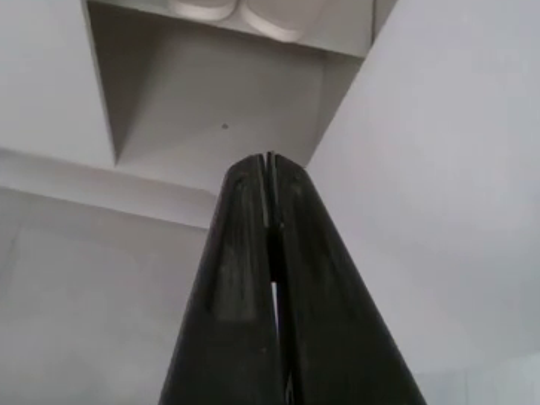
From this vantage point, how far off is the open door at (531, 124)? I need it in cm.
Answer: 28.9 cm
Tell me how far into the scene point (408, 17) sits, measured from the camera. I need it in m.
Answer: 0.340 m
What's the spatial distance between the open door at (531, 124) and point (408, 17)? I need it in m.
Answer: 0.111 m
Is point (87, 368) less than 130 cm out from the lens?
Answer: yes
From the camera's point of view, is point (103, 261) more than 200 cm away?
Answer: no
